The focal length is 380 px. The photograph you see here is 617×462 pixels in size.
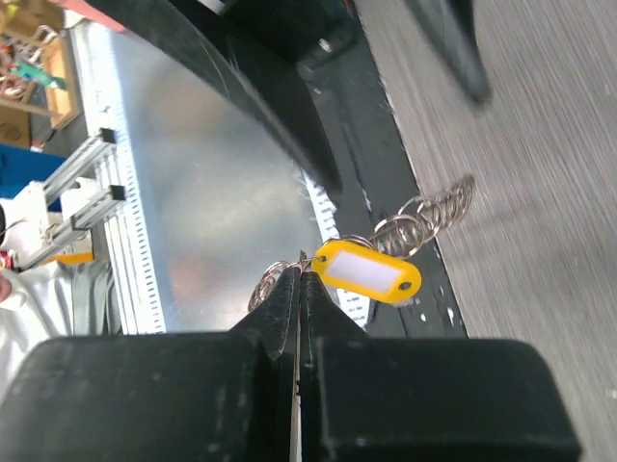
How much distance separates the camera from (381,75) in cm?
41.5

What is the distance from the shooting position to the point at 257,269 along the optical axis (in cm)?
51.1

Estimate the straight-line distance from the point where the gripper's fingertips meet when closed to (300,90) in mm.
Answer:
95

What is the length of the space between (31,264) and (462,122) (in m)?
0.930

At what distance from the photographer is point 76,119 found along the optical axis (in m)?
2.338

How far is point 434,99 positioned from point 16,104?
2.876 m

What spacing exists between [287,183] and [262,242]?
87 millimetres

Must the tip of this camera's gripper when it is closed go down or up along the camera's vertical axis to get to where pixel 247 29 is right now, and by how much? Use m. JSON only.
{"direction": "up", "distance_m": 0.110}

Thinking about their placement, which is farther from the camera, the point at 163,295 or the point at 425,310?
the point at 163,295

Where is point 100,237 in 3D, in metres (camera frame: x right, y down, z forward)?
(-1.231, 0.039, 2.206)

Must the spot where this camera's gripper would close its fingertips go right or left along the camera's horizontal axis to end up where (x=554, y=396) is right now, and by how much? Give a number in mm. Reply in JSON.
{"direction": "right", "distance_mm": 24}

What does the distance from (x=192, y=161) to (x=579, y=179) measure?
49.5cm

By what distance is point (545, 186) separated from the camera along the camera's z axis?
0.330 meters

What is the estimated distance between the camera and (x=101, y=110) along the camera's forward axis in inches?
28.90

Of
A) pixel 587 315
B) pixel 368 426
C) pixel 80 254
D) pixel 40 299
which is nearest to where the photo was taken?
pixel 368 426

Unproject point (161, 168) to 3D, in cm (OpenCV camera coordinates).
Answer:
(-24.8, -10.3, 62.8)

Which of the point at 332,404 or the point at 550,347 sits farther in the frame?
the point at 550,347

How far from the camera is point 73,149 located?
2.362 metres

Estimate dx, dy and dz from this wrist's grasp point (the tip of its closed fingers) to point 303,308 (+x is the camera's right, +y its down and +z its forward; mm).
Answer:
(1, 2, -50)

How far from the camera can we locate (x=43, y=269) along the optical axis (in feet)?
2.949

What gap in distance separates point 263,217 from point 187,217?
156 mm

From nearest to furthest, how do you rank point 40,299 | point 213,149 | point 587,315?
point 587,315 → point 213,149 → point 40,299

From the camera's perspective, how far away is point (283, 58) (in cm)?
18.9

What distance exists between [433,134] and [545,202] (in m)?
0.123

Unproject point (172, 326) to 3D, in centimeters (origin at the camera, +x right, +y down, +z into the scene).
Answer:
(-22.5, 15.7, 61.2)

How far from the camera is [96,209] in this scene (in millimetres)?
694

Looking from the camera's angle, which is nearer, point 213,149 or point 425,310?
point 425,310
